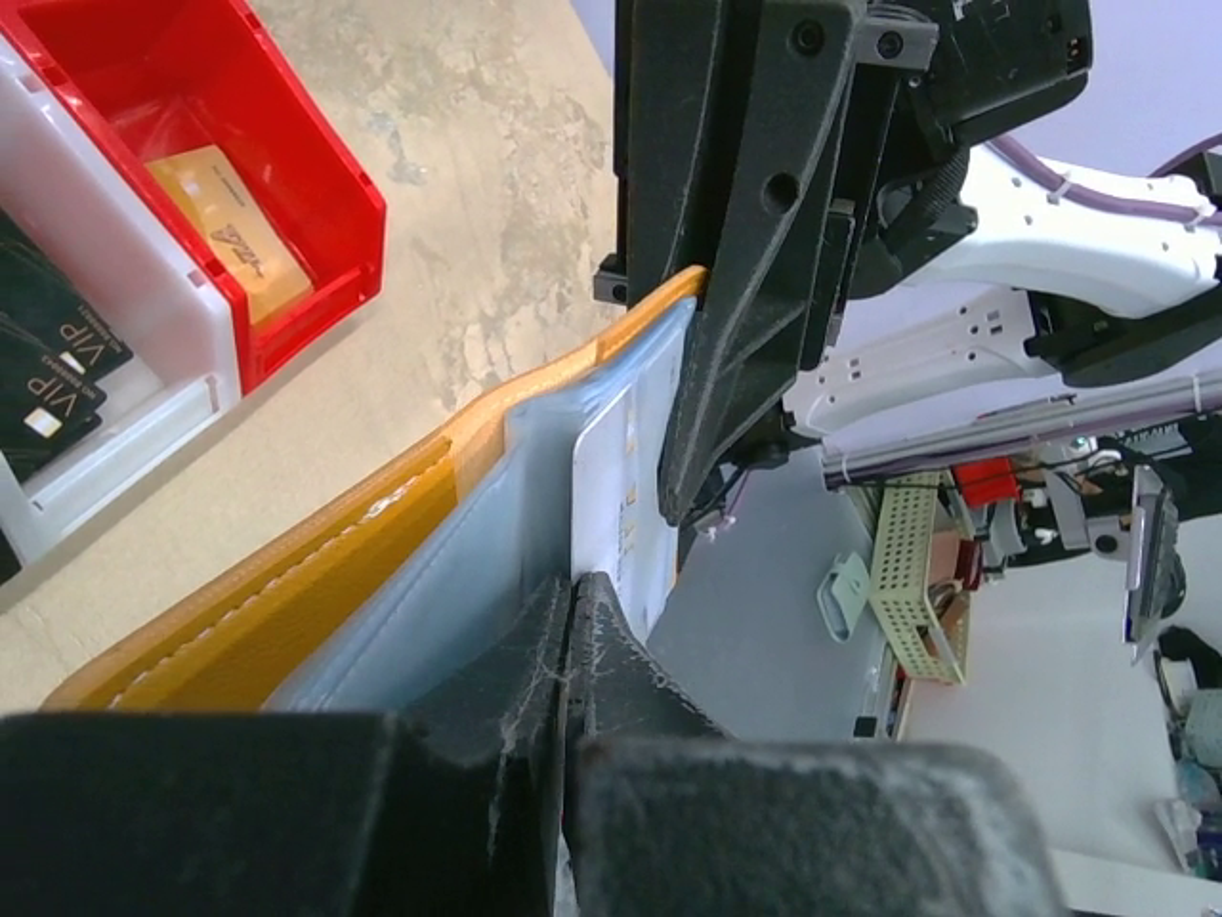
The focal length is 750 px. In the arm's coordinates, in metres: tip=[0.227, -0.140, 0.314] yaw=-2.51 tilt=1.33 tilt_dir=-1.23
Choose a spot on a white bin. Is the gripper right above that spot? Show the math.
White bin: at (119, 455)
Going straight down, the gripper lands at: (89, 678)
Offset right in the image ≈ -0.022 m (measured in the arm's xy plane; from this camera angle, the point appears right of the landing spot)
Offset up in the image ≈ 0.089 m
Image right, in the arm's axes = (cos(yaw), sin(yaw)) = (cos(-2.51), sin(-2.51)) = (-0.807, -0.590)
Image up, in the arm's axes = (-sin(yaw), cos(yaw)) = (0.590, -0.807)
Move = offset right * image right + offset up * image up = -0.022 * (-0.807, -0.590) + 0.089 * (0.590, -0.807) = (0.070, -0.059) m
Goal = tip + move = (0.227, -0.140) + (0.070, -0.059) = (0.297, -0.199) m
Distance to move = sqrt(0.070^2 + (-0.059)^2) = 0.092 m
Lined up (within 0.02 m)? 0.092 >= 0.02, so no
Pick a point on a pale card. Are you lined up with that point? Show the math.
Pale card: at (621, 478)
Going straight down, the gripper lands at: (89, 678)
Offset right in the image ≈ -0.002 m
Offset up in the image ≈ 0.020 m
Image right, in the arm's axes = (cos(yaw), sin(yaw)) = (cos(-2.51), sin(-2.51)) = (-0.807, -0.590)
Image up, in the arm's axes = (-sin(yaw), cos(yaw)) = (0.590, -0.807)
Move = offset right * image right + offset up * image up = -0.002 * (-0.807, -0.590) + 0.020 * (0.590, -0.807) = (0.013, -0.015) m
Goal = tip + move = (0.227, -0.140) + (0.013, -0.015) = (0.240, -0.155) m
Distance to move = sqrt(0.013^2 + (-0.015)^2) = 0.01985 m
Lined up (within 0.02 m)? 0.01985 < 0.02, so yes
